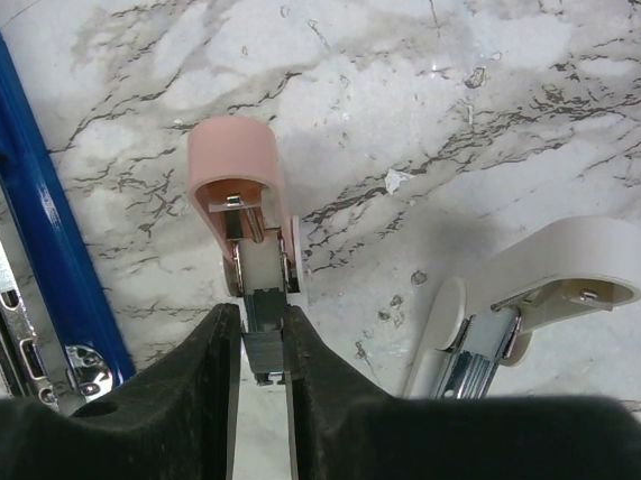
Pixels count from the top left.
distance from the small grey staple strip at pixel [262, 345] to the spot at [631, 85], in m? 0.153 m.
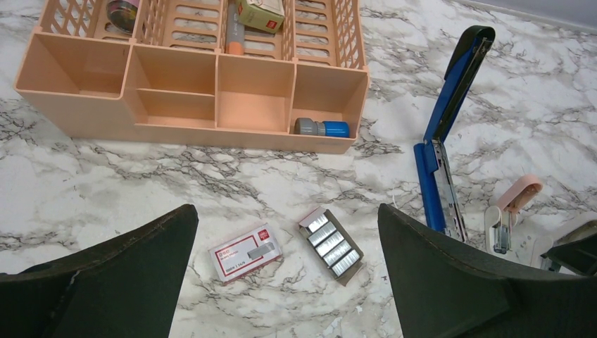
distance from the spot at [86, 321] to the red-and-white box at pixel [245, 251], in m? 0.249 m.
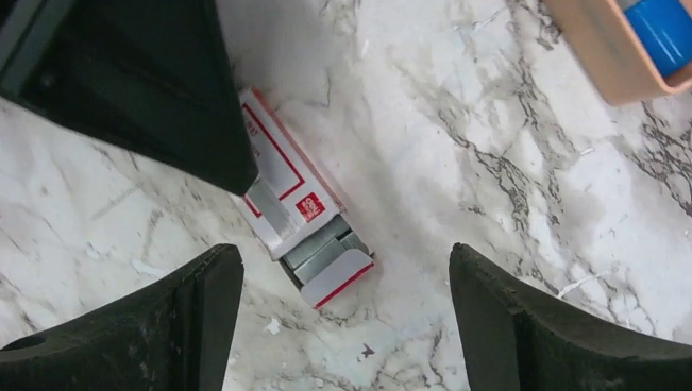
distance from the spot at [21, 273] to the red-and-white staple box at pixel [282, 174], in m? 0.145 m.
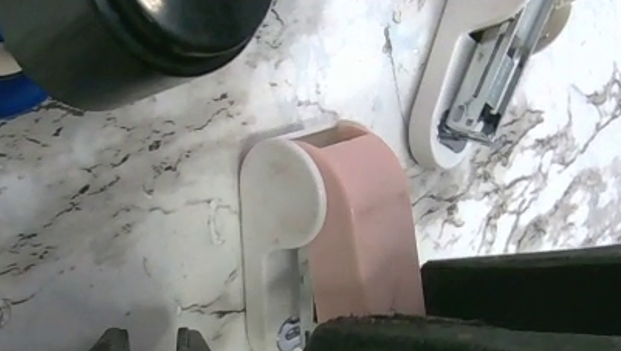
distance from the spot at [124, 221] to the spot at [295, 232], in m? 0.040 m.
